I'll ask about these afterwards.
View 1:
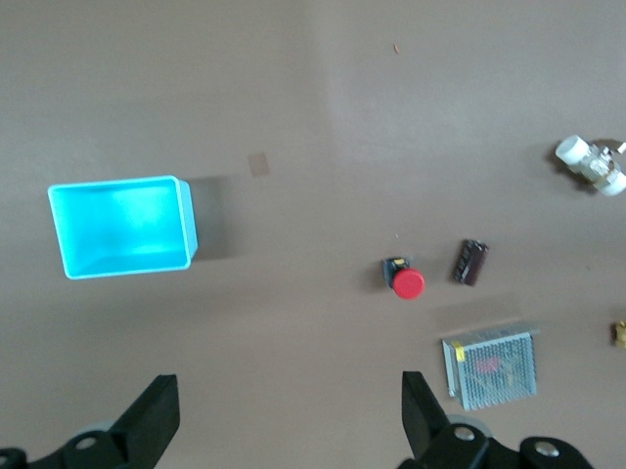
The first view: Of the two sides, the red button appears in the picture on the right.
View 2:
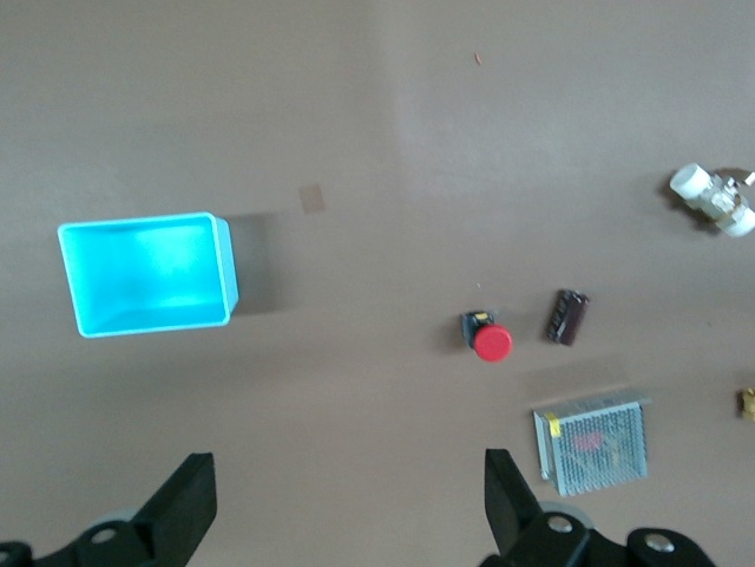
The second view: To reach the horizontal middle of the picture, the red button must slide left.
